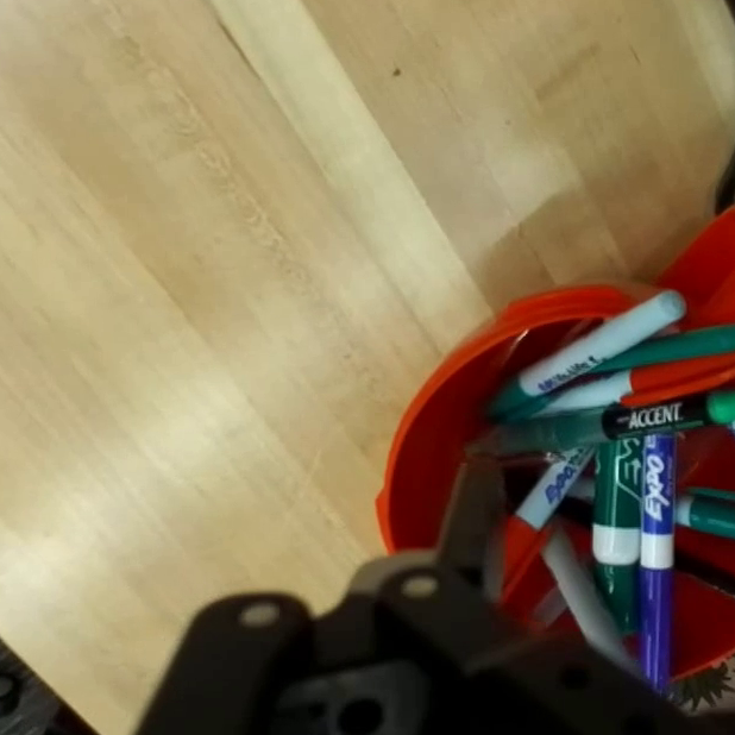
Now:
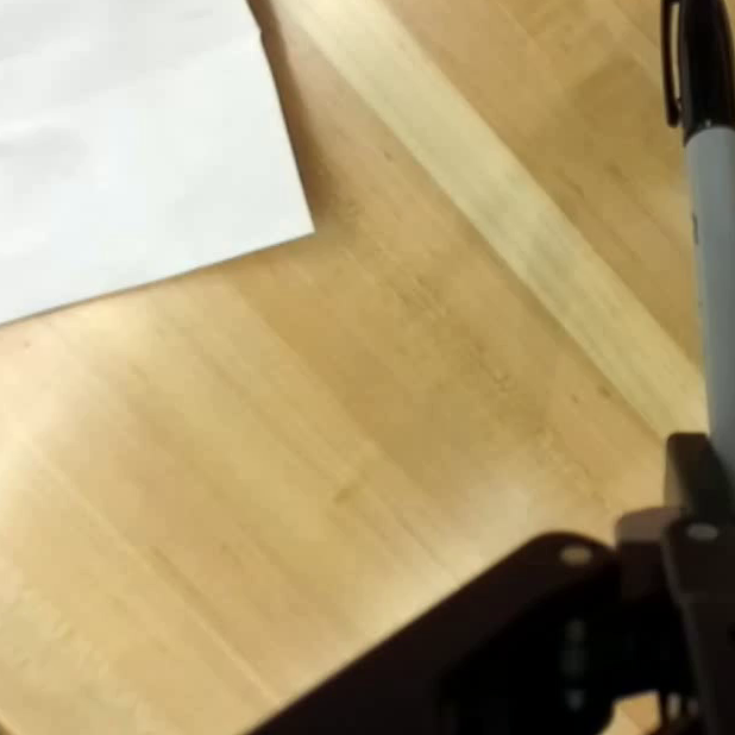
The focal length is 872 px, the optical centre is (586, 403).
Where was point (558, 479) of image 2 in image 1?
[82, 9]
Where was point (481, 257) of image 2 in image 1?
out of view
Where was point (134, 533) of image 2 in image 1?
out of view
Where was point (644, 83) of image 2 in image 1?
out of view
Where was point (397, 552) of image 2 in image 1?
out of view
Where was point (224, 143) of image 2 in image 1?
out of view
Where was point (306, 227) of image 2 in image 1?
out of view
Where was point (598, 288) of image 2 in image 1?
out of view
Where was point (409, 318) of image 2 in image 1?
out of view
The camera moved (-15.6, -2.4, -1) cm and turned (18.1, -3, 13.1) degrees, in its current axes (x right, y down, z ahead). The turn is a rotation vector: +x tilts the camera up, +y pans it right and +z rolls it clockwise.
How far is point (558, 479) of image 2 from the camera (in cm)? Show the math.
Match in image 1: (82, 9)
Lens distortion: small
With the camera's turn undone = (82, 9) rotated by (-18.1, 3, -13.1) degrees = (132, 417)
Shift in x = 132 - 558 = -426 px
Pixels from centre = 132 - 586 = -454 px
Depth = (focal length * move right - pixels from centre * move ahead) / shift = (872 * (-15.6) - (-454) * (-1)) / (-426) = (-13603.2 - 454) / (-426) = -14057.2 / (-426) = 33.0 cm
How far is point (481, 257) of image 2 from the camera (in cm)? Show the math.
Match in image 1: out of view, so can't triangulate
Depth by eye ~ 31.7 cm
